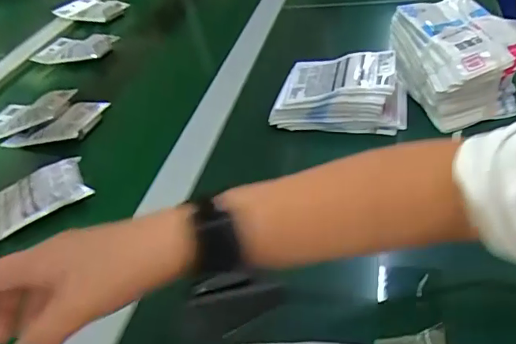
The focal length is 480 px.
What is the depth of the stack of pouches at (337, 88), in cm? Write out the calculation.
Opposite edges: (269, 114), (406, 113)
Actual span ~ 18.2 cm
Span in pixels = sqrt((406 - 269)**2 + (114 - 113)**2) = 137 px
Depth = focal length * actual span / span in pixels = 480 * 18.2 / 137 = 63.8 cm
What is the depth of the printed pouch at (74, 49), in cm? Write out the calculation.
Opposite edges: (32, 56), (113, 47)
Actual span ~ 15.2 cm
Span in pixels = sqrt((113 - 32)**2 + (56 - 47)**2) = 81 px
Depth = focal length * actual span / span in pixels = 480 * 15.2 / 81 = 90.1 cm
